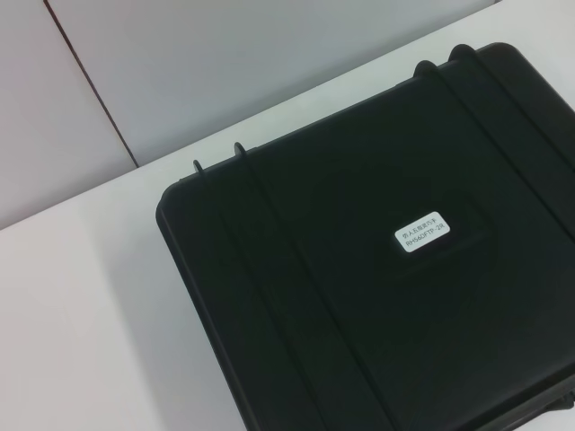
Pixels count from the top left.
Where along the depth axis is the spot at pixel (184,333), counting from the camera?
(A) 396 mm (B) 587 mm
(A) 396 mm
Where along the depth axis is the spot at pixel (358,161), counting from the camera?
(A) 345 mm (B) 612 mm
(A) 345 mm
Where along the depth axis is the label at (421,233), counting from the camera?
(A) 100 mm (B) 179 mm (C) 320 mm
(C) 320 mm
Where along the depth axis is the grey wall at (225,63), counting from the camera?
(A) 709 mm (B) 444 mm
(B) 444 mm
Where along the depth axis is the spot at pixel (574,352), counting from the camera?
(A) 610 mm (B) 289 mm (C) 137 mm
(B) 289 mm
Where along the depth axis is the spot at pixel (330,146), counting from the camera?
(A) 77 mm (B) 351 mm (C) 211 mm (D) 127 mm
(B) 351 mm
